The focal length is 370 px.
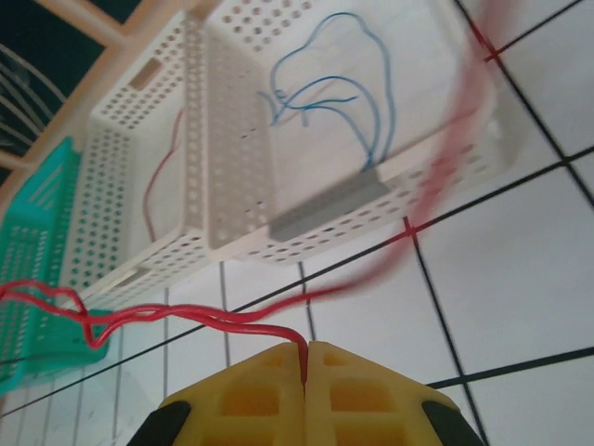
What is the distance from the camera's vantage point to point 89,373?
1.633 ft

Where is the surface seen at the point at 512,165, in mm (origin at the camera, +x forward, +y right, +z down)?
(231, 137, -39)

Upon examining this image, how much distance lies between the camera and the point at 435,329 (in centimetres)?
23.1

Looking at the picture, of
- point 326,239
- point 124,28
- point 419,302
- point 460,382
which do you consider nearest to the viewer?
point 460,382

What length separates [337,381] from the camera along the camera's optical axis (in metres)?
0.07

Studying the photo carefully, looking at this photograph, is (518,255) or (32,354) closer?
(518,255)

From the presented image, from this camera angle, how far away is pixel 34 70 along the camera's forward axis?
0.54m

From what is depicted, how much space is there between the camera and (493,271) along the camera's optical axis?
0.22m

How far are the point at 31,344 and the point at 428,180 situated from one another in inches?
17.04

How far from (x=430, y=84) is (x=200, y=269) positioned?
0.953 ft

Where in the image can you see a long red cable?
(186,313)

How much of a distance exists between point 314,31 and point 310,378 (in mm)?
402

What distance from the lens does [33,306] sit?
0.41 metres

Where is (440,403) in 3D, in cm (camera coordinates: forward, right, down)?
(6.2, 2.4, 3.0)

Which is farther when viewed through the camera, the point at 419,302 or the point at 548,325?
the point at 419,302

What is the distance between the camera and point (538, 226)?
21.2 centimetres

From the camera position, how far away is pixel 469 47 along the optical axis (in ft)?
0.60

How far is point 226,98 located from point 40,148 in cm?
49.2
